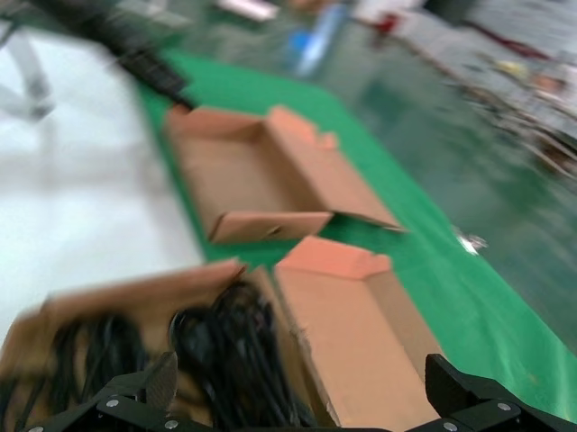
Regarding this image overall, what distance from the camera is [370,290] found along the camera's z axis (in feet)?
1.668

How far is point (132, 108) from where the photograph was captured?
0.596 metres

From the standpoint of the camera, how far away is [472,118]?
15.136 feet

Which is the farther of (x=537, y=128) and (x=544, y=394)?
(x=537, y=128)

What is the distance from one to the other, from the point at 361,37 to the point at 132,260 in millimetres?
5884

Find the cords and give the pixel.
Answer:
(226, 346)

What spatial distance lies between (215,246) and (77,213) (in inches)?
6.38

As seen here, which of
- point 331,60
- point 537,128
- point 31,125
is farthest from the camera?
point 537,128

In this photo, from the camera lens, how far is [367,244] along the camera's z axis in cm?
59.1

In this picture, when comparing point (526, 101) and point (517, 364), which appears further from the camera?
point (526, 101)

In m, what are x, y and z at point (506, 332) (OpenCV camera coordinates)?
(0.348, 0.186, 0.564)

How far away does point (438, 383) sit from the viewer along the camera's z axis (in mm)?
133

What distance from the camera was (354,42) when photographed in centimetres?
507.4

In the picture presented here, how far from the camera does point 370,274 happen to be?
1.709ft

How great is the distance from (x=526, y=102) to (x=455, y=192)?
281.4 centimetres

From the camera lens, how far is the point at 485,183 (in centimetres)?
322.3

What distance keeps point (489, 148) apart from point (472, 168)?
86.2 cm

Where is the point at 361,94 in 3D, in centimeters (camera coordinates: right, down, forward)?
(75.9, -131.2, 373.6)
